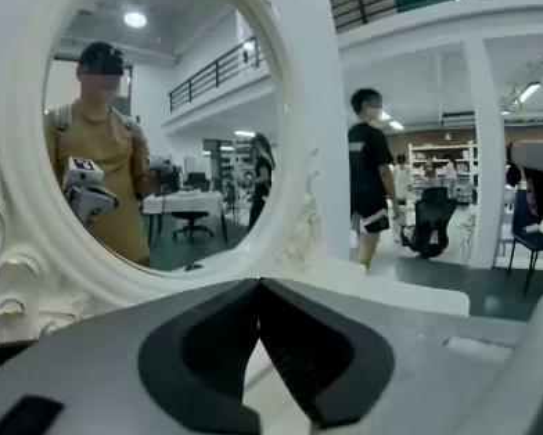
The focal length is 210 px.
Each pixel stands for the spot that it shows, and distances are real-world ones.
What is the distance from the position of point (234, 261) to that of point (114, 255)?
21.5 cm

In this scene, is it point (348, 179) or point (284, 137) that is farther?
point (348, 179)

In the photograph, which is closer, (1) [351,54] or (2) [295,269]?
(2) [295,269]

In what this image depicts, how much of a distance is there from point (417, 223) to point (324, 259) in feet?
7.286

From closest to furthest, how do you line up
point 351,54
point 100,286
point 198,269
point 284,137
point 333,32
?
point 100,286, point 198,269, point 284,137, point 333,32, point 351,54

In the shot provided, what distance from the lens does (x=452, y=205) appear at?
2001 mm

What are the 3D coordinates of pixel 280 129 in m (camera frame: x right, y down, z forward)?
(0.024, -0.213, 0.476)

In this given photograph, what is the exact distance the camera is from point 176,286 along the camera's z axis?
12.04 inches

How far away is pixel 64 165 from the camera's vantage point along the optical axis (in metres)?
0.184

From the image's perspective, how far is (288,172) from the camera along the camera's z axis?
1.592 ft

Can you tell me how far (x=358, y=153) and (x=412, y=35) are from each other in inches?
74.17

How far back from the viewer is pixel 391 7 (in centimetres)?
164.2

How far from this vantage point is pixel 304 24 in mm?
469

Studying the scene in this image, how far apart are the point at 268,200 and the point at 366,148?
3.986 feet

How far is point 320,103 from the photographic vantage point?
0.577 meters

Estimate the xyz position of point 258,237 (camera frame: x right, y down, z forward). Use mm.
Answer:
(-28, 43, 448)

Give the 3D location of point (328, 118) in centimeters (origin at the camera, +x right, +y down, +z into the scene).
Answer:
(19.9, -32.7, 63.9)

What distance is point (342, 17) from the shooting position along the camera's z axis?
81.19 inches

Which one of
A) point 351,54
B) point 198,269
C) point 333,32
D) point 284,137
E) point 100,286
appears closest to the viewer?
point 100,286

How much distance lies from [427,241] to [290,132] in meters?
2.538

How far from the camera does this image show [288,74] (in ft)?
1.394

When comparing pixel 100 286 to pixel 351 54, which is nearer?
pixel 100 286

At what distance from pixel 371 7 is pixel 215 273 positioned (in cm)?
352.4
